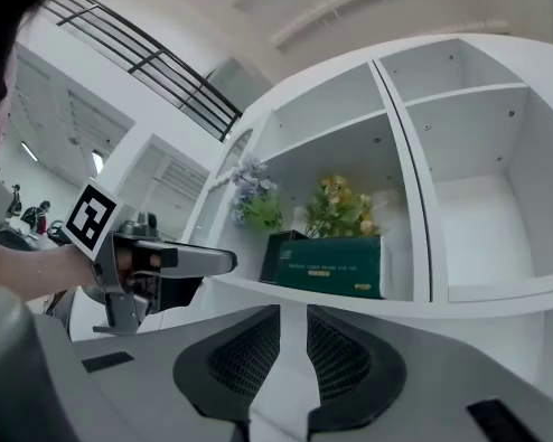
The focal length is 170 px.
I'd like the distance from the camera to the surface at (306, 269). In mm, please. Close to 229 mm.
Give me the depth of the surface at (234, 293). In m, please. Looks like 0.414 m.
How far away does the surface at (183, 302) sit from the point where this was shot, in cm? It's 20.7 cm away.
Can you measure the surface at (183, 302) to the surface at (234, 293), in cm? Roughly 22.2 cm.
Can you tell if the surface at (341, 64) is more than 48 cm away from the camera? yes
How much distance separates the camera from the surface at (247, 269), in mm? Depth: 454 mm.
